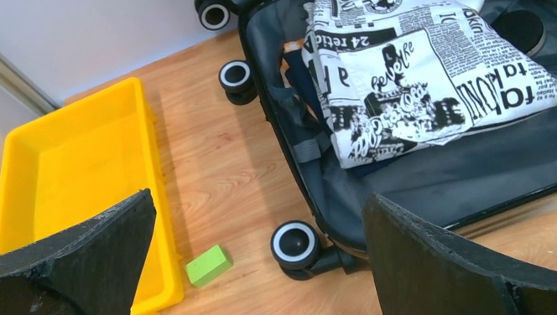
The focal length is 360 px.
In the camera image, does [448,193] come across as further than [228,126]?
No

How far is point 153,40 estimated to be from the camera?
0.656 metres

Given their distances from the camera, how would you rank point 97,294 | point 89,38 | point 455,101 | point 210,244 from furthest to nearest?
point 89,38, point 210,244, point 455,101, point 97,294

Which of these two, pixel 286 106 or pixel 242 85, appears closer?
pixel 286 106

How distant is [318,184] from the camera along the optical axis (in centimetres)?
38.3

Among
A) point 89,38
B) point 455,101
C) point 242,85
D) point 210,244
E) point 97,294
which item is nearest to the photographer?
point 97,294

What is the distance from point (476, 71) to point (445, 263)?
14.36 inches

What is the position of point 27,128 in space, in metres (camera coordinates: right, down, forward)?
(-0.415, -0.048, 0.573)

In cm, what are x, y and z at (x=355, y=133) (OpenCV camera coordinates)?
(7.9, -2.5, 38.0)

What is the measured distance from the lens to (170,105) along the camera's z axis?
23.92 inches

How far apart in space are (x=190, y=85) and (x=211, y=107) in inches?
2.90

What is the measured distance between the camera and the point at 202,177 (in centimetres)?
52.0

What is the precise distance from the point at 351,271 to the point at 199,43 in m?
0.500

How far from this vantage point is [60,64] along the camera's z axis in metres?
0.640

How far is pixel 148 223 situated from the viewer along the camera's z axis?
0.137 m

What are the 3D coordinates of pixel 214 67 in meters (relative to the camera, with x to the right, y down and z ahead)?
(-0.114, -0.159, 0.634)

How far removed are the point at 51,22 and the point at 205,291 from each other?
1.658ft

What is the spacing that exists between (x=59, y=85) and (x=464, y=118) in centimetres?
68.6

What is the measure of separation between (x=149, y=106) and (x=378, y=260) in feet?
1.751

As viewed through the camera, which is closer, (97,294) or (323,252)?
(97,294)

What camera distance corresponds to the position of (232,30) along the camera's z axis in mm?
672

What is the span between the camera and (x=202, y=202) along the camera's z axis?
1.638 ft

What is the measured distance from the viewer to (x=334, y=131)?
1.271 ft
